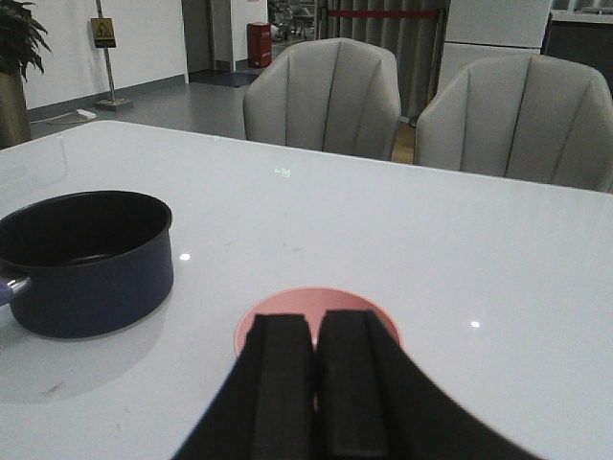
depth of the spot at pixel (223, 342)
Answer in cm. No need to be exact. Tell me briefly.

Close to 45 cm.

How far from the camera would you say the spot at pixel (34, 223) is in cm? No need to be exact. Answer in a sentence.

I'd estimate 50 cm.

i need the depth for the spot at pixel (582, 153)
Answer in cm. No need to be exact. Tell me briefly.

Looks like 107 cm.

What is the depth value of the spot at pixel (355, 103) in cm? No need to be exact. Answer in a sentence.

It's roughly 131 cm from the lens.

Could you figure out which of the spot at pixel (314, 439) and the spot at pixel (395, 100) is farther away? Answer in a sentence.

The spot at pixel (395, 100) is more distant.

Depth of the spot at pixel (264, 259) from the viewer in cm? No need to be exact. Answer in a sentence.

It's roughly 59 cm from the lens.

The spot at pixel (355, 103) and the spot at pixel (314, 439): distance in cm? No need to be exact. Tell me briefly.

128 cm

